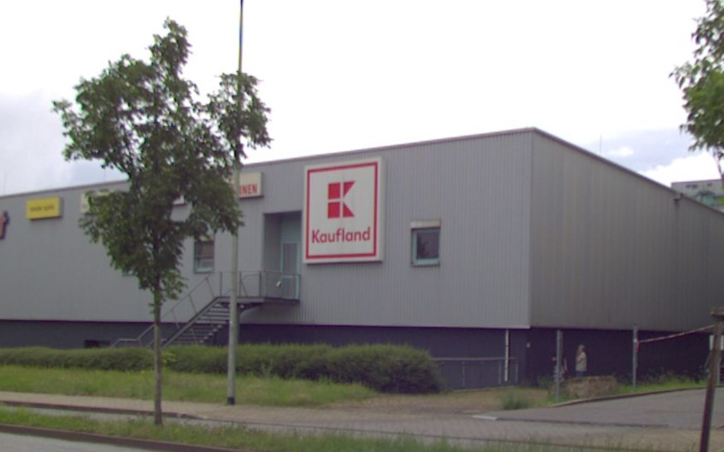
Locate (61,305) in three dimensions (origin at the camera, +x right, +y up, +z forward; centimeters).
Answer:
(-1617, -421, 4783)

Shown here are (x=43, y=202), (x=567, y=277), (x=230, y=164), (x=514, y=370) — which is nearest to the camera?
(x=230, y=164)

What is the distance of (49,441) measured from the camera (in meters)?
14.5

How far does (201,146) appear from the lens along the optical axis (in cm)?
1609

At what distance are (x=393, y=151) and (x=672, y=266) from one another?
17.3 m

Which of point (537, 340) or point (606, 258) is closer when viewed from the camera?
point (537, 340)

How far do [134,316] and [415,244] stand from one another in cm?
1693

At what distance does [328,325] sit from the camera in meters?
36.5

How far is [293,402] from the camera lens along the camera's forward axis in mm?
21870

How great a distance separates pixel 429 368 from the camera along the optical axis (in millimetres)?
26253

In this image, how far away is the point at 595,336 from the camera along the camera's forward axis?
36060 millimetres

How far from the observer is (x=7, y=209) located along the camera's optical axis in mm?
51706

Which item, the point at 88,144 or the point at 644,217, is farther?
the point at 644,217

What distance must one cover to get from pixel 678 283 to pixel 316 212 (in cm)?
1973

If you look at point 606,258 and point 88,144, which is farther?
point 606,258

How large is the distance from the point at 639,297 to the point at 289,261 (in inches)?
632

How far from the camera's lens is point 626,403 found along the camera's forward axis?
1937cm

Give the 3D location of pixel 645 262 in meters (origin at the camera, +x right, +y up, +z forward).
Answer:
(13.13, -1.68, 40.68)

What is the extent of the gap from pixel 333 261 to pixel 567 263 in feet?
30.9

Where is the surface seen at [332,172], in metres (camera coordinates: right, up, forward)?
(-1.17, 2.10, 36.80)

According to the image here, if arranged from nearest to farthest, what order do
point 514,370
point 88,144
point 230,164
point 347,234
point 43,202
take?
point 88,144
point 230,164
point 514,370
point 347,234
point 43,202

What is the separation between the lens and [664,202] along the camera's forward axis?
142 ft

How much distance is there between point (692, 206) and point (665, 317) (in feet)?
23.2
